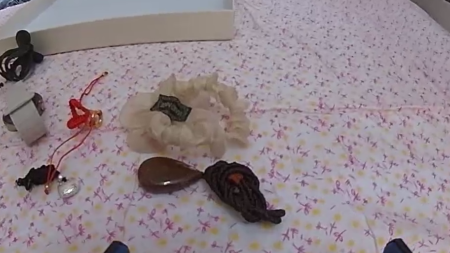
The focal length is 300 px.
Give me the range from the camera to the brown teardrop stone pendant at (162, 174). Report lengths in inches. 6.7in.
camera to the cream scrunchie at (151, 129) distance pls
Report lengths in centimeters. 17.3cm.
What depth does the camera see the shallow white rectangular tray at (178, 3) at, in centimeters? 37.0cm.
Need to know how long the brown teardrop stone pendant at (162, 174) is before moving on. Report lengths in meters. 0.039m.
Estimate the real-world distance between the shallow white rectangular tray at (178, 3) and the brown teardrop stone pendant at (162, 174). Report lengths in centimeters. 29.8cm.
